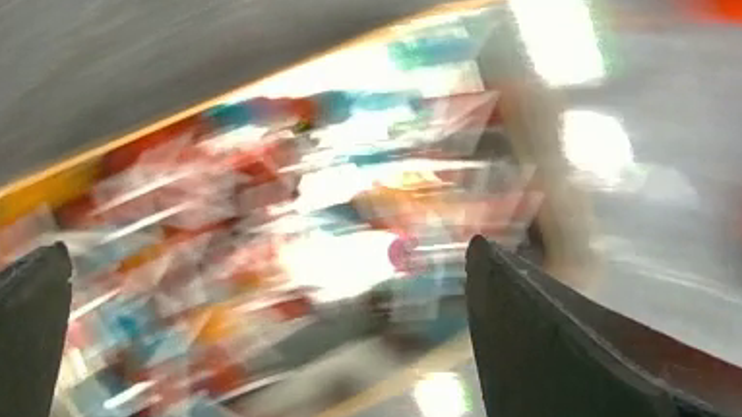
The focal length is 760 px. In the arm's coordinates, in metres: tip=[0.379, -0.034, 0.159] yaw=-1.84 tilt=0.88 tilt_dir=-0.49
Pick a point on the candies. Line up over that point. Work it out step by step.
Candies: pixel (283, 260)
Spot straight below the gripper: (176, 207)
Offset right in the image ~ 0.041 m
Offset up in the image ~ -0.022 m
Image right, in the arm's axes = (cos(yaw), sin(yaw)) = (cos(-1.84), sin(-1.84)) = (-0.266, -0.964)
Image up, in the arm's axes = (-sin(yaw), cos(yaw)) = (0.964, -0.266)
Move = offset right * image right + offset up * image up = 0.041 * (-0.266, -0.964) + (-0.022) * (0.964, -0.266) = (-0.032, -0.034) m
Goal = tip + move = (0.379, -0.034) + (-0.032, -0.034) = (0.347, -0.068) m
Distance to move = sqrt((-0.032)**2 + (-0.034)**2) = 0.047 m
Lined up before the move (within 0.02 m)? 0.047 >= 0.02, so no
